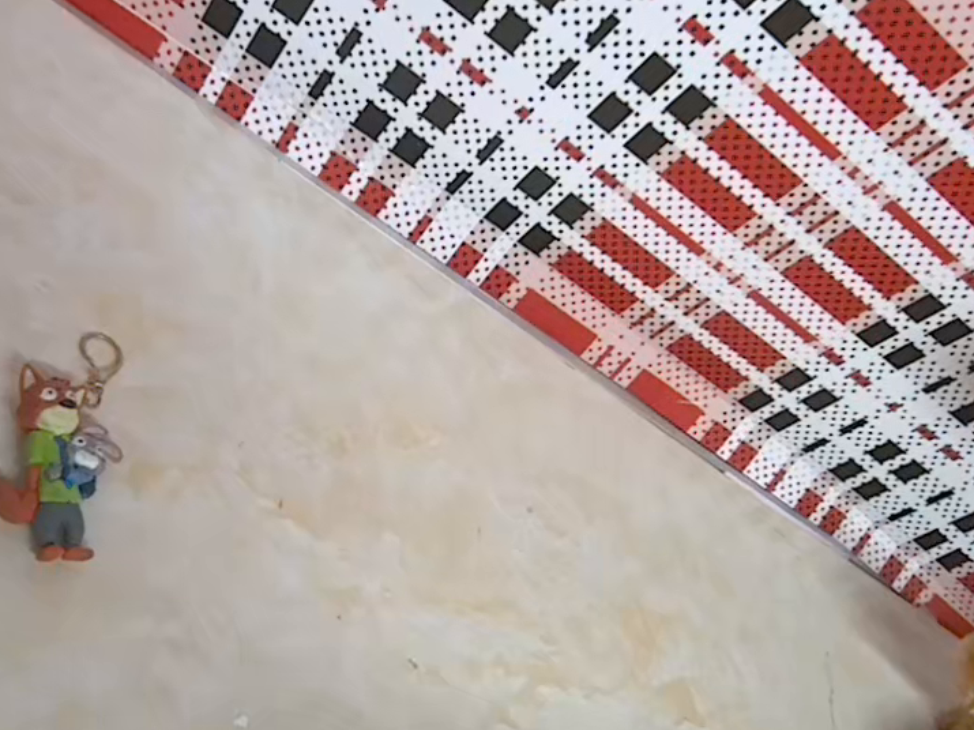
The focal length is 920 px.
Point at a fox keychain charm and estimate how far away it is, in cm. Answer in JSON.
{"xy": [68, 451], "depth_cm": 38.4}
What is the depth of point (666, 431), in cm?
71.7
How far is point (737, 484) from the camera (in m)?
0.72
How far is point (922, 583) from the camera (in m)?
0.82
